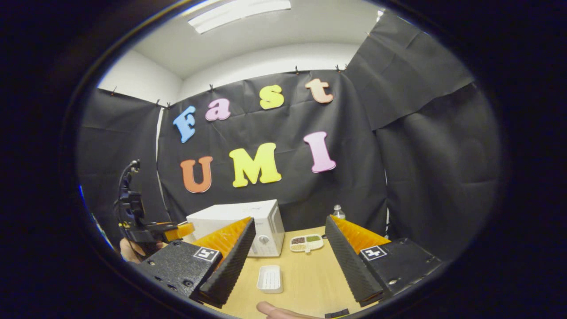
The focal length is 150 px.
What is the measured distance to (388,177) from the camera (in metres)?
0.791

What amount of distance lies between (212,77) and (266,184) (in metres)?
1.730

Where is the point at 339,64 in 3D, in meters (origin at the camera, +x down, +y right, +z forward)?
(-1.118, 0.540, 1.037)

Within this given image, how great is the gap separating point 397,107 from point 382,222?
0.932m

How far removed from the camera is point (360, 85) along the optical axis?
85.7 cm

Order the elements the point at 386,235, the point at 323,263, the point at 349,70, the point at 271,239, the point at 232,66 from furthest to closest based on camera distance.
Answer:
the point at 232,66 → the point at 349,70 → the point at 386,235 → the point at 271,239 → the point at 323,263

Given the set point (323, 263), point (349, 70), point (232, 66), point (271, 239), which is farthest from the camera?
point (232, 66)

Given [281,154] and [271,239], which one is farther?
[281,154]

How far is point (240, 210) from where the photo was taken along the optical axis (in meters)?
0.620

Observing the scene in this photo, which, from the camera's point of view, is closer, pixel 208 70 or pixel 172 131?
pixel 172 131

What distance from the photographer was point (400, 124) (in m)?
0.587

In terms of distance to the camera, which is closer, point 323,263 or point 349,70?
point 323,263

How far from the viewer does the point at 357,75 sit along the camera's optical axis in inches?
32.91

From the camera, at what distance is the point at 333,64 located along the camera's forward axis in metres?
1.149

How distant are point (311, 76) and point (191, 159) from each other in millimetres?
1302

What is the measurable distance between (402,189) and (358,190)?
0.325 metres

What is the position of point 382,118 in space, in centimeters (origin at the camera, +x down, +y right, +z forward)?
(-32.7, 63.6, 73.9)

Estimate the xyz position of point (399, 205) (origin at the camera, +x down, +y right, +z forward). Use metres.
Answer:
(0.324, 0.749, 0.665)

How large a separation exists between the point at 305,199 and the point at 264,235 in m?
0.473

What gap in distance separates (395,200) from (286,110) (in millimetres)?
1089

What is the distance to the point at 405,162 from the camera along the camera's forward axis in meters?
0.609

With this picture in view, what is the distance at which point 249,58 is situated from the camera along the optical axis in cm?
137.8

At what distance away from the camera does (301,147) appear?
97.3 centimetres
